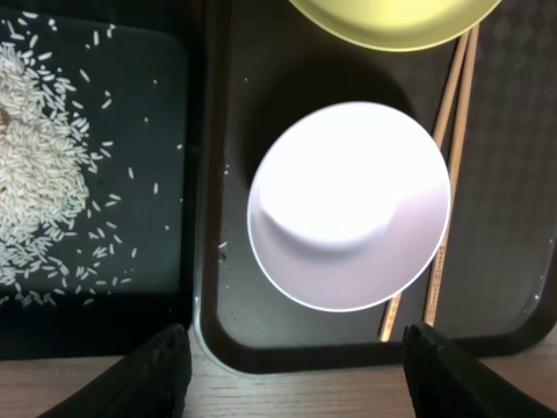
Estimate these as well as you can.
Of the pair the spot at 20,388 and the spot at 479,329, the one farther out is the spot at 479,329.
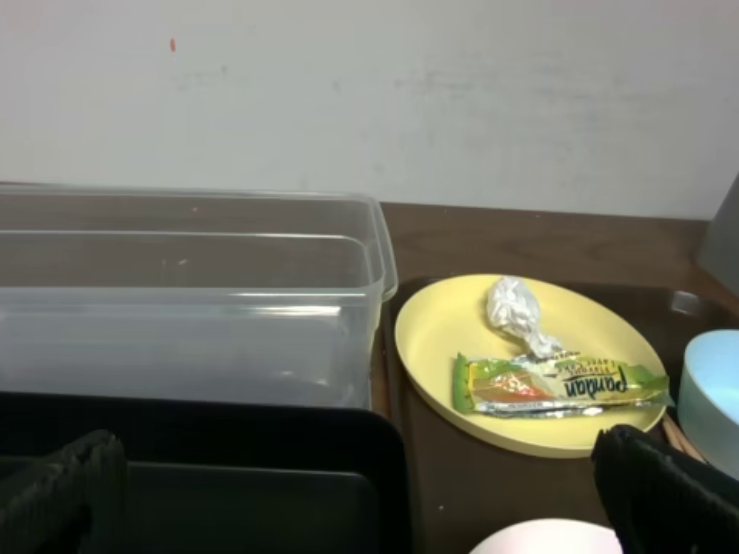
Of the pair the spot at 702,397 and the spot at 319,270, the one farther out is the spot at 319,270.
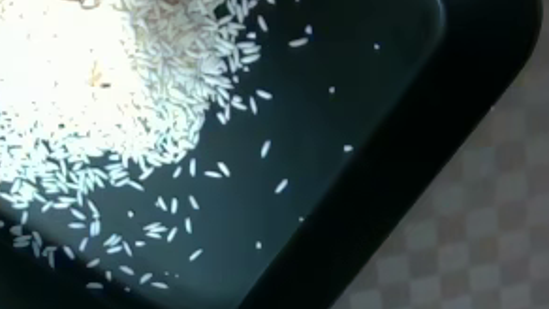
Of the pair the spot at 516,245 and the spot at 128,153, the one farther out is the spot at 516,245.
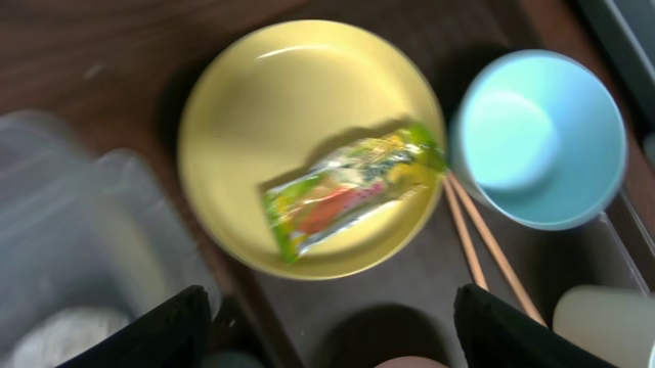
Of the pair the spot at 122,324 and the spot at 186,327, the one farther out is the spot at 122,324.
